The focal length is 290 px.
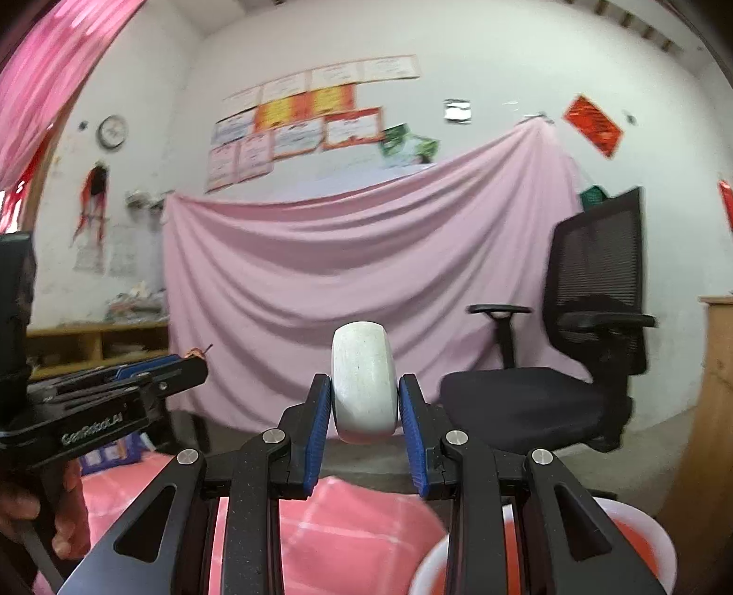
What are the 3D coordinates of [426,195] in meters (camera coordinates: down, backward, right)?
(-0.386, -1.029, 0.229)

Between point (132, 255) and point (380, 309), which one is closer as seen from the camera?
point (380, 309)

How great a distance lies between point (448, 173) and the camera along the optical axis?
1.031 metres

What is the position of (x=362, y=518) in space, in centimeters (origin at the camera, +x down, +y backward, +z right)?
(25.4, -26.1, -0.3)

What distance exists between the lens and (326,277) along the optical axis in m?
1.099

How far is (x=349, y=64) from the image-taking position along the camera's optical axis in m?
1.166

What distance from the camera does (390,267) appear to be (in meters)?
1.053

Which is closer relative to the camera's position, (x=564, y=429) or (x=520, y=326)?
(x=564, y=429)

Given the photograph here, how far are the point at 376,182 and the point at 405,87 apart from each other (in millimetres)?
562

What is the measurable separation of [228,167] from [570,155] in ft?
5.326

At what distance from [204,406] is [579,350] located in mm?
1456

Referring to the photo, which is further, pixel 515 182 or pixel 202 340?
pixel 202 340

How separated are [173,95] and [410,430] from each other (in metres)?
2.338

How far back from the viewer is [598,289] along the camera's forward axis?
57.5 centimetres

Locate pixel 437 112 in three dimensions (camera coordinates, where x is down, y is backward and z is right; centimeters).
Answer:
(-84.2, -108.3, 32.3)

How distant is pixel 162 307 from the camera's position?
1.149 metres

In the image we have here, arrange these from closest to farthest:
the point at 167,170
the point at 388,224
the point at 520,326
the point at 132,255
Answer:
1. the point at 520,326
2. the point at 388,224
3. the point at 132,255
4. the point at 167,170

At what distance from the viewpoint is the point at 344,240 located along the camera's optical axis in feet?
3.507

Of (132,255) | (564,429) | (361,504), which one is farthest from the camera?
(132,255)

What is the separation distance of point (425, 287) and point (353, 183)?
1.726ft

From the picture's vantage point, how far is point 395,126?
111.3 centimetres

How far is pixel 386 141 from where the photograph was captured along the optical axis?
111.7 cm

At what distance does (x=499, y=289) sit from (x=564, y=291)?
0.853 feet
